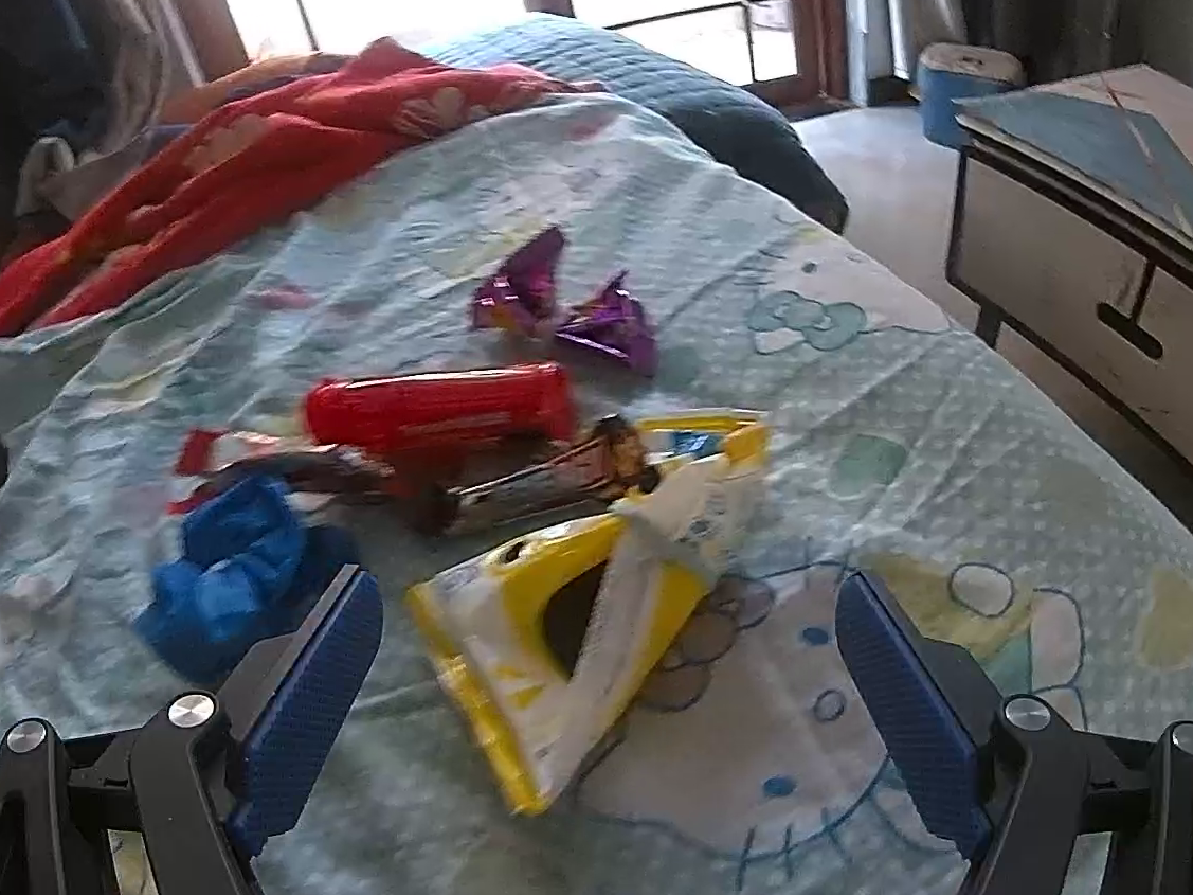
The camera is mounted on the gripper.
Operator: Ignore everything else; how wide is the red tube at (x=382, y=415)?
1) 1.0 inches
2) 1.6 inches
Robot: 1
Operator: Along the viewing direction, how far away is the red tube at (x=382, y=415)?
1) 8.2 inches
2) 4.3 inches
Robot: 1
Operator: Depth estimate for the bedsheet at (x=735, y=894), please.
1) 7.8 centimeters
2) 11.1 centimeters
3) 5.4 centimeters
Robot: 2
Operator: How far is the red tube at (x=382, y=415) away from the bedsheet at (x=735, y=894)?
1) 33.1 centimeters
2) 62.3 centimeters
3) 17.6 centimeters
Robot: 3
